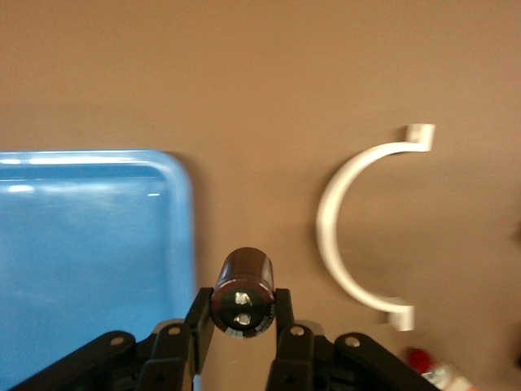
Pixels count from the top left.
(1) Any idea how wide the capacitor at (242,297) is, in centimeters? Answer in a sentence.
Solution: A grasp on the capacitor at (242,297) requires a jaw opening of about 2.7 cm.
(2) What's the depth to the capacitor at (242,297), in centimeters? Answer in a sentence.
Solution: The range from the camera to the capacitor at (242,297) is 14.1 cm.
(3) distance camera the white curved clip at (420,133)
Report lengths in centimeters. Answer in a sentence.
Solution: From the lens, the white curved clip at (420,133) is about 29.4 cm away.
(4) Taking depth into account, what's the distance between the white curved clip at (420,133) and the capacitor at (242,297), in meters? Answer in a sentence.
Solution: The 3D distance between the white curved clip at (420,133) and the capacitor at (242,297) comes to 0.242 m.
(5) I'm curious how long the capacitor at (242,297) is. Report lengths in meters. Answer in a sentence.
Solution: The overall length of the capacitor at (242,297) works out to 0.046 m.
